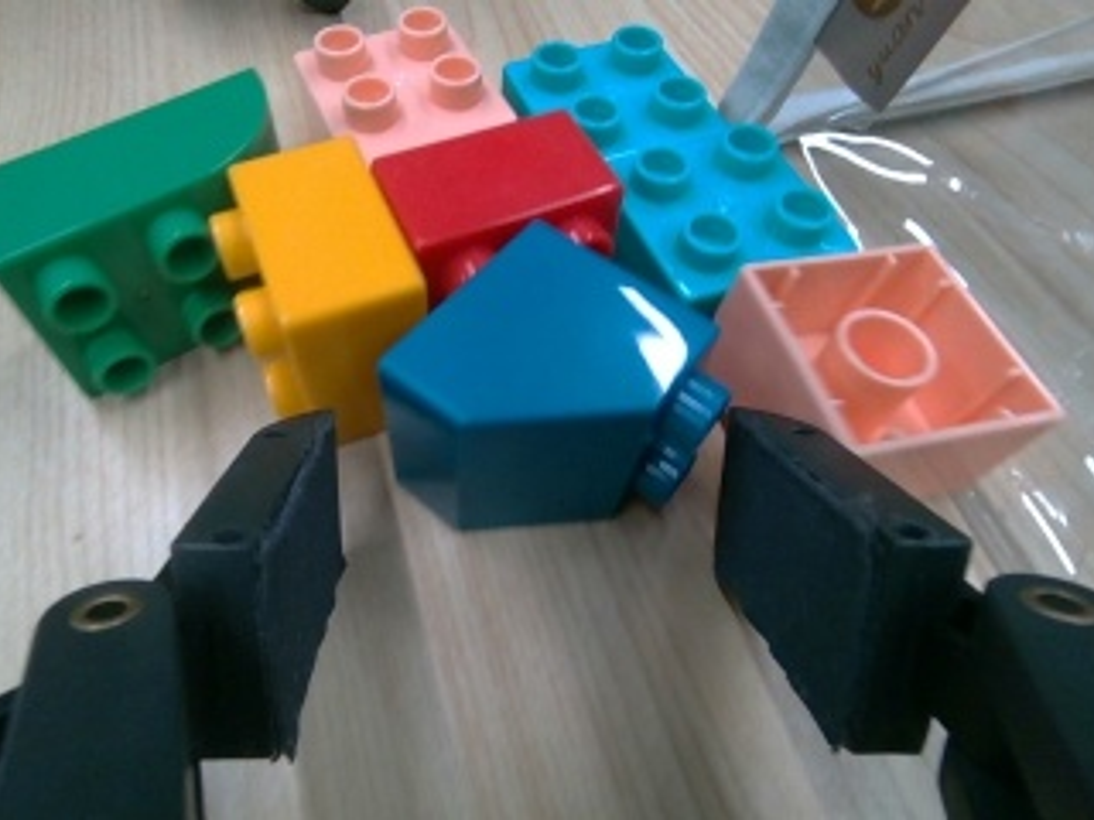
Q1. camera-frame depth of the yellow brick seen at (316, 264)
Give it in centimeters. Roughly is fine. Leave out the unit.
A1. 10

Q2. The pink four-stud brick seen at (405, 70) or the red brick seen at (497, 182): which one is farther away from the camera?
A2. pink four-stud brick

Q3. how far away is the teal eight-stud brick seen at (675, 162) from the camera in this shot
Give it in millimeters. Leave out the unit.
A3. 119

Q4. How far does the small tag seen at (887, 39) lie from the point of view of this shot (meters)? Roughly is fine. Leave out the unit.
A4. 0.12

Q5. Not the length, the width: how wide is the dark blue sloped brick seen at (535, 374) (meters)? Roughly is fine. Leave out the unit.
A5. 0.04

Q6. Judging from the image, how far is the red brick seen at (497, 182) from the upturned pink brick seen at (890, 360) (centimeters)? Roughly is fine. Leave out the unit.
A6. 6

